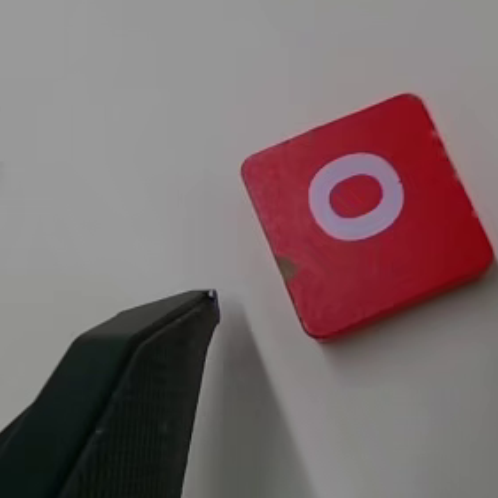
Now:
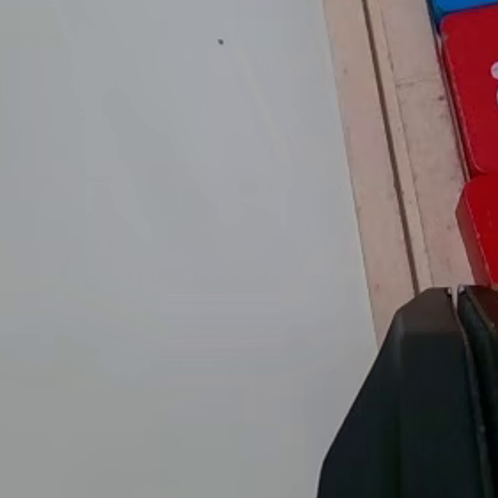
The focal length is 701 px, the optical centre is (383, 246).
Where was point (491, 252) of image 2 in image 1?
moved
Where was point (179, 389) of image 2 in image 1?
out of view
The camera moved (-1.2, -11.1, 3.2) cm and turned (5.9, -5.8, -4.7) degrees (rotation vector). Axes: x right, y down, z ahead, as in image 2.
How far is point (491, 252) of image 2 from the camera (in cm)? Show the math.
In image 1: it moved, so can't triangulate
Depth by eye: about 10.2 cm
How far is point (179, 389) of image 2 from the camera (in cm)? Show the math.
In image 1: out of view, so can't triangulate
Depth by eye: about 12.4 cm
